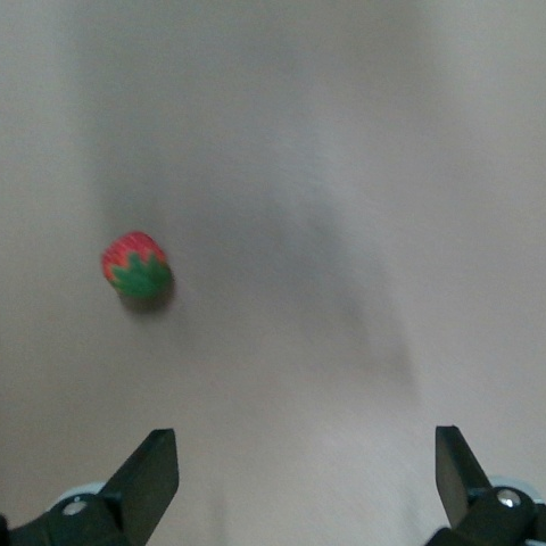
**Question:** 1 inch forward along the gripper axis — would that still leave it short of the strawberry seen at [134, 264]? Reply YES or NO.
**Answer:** YES

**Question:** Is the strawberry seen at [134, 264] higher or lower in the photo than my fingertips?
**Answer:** The strawberry seen at [134, 264] is higher in the photo.

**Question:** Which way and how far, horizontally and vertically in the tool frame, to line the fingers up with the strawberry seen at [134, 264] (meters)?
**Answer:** It's 0.088 meters to the left and 0.058 meters up.

